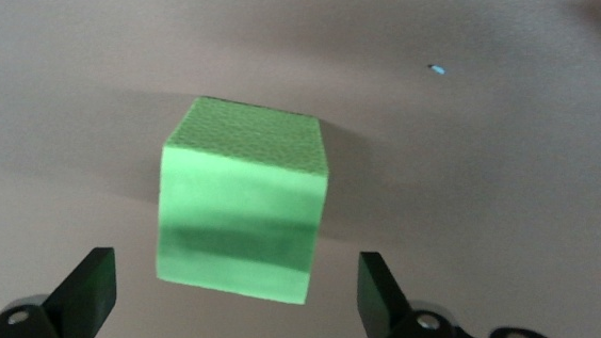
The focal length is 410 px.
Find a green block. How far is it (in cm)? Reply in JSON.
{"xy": [244, 172], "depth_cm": 14.8}
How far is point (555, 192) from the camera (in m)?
0.201
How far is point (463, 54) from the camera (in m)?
0.183
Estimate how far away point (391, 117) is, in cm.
19.6
